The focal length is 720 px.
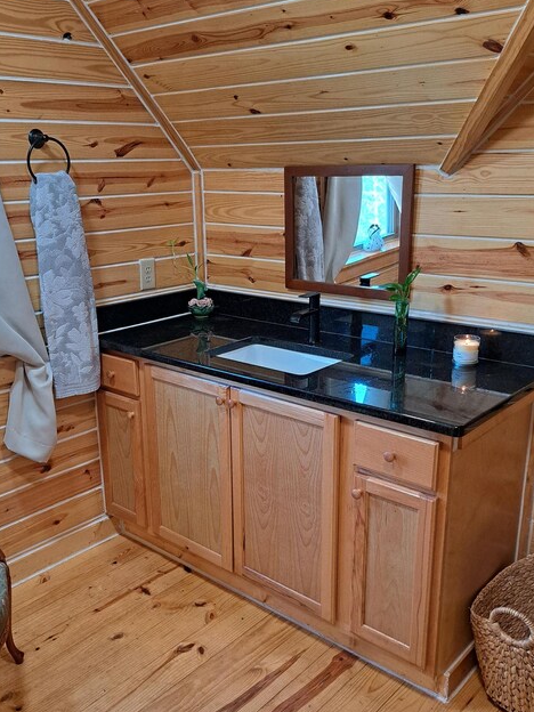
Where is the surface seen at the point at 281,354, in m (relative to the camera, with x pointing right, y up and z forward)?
(0.05, 0.01, 2.66)

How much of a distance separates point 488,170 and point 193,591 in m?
1.70

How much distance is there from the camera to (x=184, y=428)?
2474mm

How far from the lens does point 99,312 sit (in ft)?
8.83

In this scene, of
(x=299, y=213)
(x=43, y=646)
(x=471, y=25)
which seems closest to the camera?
(x=471, y=25)

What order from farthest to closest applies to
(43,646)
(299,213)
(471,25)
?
(299,213) > (43,646) > (471,25)

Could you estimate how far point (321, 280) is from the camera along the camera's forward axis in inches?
105

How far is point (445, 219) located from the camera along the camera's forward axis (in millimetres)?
2310

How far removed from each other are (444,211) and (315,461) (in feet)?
2.91

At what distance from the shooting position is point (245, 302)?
9.66 ft

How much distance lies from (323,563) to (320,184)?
4.26ft

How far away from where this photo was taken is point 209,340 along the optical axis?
268 centimetres

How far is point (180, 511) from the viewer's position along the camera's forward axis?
8.46 ft

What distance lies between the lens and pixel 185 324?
2914 mm

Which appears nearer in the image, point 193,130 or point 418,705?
point 418,705

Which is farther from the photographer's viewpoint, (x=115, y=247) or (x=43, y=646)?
(x=115, y=247)

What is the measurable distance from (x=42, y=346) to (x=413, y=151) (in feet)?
4.51

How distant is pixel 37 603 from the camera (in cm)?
248

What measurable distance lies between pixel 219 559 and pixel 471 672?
0.87 metres

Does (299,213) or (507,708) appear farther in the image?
(299,213)

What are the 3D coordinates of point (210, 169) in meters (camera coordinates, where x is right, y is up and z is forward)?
(-0.23, 0.75, 2.93)

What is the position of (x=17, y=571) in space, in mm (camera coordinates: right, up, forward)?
(-911, -786, 2579)

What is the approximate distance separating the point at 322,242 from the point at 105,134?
0.87 m
